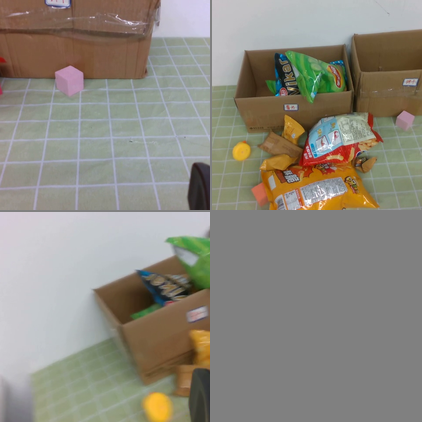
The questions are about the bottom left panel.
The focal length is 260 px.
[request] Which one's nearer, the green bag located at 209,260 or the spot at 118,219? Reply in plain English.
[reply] Of the two, the green bag located at 209,260 and the spot at 118,219, the one nearest the camera is the green bag located at 209,260.
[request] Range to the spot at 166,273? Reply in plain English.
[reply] Seen from the camera, the spot at 166,273 lies at a depth of 0.669 m.
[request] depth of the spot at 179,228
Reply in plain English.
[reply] Looking through the camera, the spot at 179,228 is about 0.654 m away.
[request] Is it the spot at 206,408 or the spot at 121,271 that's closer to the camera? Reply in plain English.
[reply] Between the spot at 206,408 and the spot at 121,271, the lens is nearest to the spot at 206,408.
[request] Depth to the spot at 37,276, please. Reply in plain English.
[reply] Along the camera's viewing axis, the spot at 37,276 is 0.603 m out.
